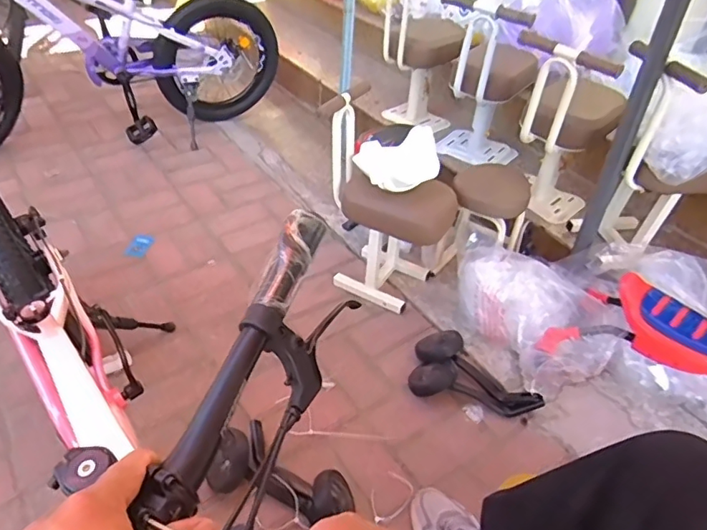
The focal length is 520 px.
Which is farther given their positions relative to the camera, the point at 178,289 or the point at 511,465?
the point at 178,289

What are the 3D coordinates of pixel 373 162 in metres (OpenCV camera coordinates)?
(0.042, -0.218, 1.112)

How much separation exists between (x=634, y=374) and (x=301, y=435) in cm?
74.7

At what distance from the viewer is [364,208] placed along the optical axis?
117.4 centimetres

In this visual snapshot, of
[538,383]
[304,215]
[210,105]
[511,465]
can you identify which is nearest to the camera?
[304,215]

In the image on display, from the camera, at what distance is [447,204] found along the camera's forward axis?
1.19m

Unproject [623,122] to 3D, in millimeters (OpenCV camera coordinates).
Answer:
(588, -312, 1155)

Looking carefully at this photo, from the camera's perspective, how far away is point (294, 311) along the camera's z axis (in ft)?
4.32

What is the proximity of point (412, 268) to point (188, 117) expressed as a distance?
969mm

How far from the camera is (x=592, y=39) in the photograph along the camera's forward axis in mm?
1628

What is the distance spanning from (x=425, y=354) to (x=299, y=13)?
1.87 meters

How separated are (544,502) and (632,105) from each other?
84.5 cm

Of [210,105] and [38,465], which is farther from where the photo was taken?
[210,105]

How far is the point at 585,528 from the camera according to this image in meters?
0.55

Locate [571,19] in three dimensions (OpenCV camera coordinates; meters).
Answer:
(0.628, -0.710, 1.525)

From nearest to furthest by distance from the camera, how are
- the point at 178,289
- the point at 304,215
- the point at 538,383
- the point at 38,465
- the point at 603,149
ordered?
the point at 304,215, the point at 38,465, the point at 538,383, the point at 178,289, the point at 603,149

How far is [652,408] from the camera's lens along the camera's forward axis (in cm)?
113.2

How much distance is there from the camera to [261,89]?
2001mm

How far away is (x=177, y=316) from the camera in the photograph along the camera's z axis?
1231mm

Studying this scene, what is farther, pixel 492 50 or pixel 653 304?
pixel 492 50

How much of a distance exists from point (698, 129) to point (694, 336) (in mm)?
421

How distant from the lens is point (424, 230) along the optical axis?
3.825 feet

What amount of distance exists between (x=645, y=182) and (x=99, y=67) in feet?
5.14
